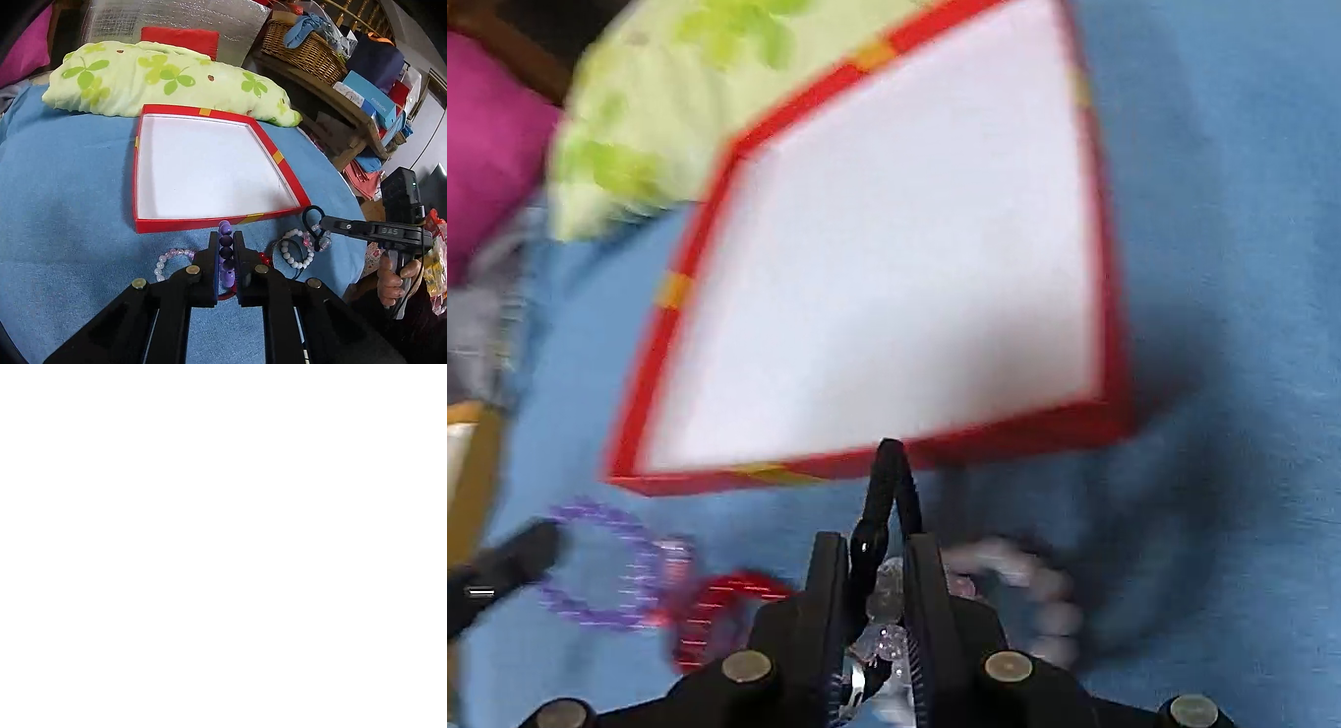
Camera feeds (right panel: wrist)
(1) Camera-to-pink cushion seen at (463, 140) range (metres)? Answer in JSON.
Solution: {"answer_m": 0.703}
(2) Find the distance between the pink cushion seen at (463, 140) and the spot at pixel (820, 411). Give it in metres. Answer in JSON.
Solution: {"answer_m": 0.851}
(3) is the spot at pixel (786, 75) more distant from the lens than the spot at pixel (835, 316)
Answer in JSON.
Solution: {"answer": true}
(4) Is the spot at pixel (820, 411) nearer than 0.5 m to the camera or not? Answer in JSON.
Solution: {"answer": true}
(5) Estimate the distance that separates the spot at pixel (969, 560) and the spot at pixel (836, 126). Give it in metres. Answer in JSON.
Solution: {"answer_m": 0.294}
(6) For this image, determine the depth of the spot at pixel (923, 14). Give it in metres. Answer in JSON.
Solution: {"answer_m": 0.310}
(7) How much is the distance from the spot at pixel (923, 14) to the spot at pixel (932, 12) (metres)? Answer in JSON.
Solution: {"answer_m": 0.005}
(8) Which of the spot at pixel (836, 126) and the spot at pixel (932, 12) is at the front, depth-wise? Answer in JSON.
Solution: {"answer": "spot at pixel (932, 12)"}
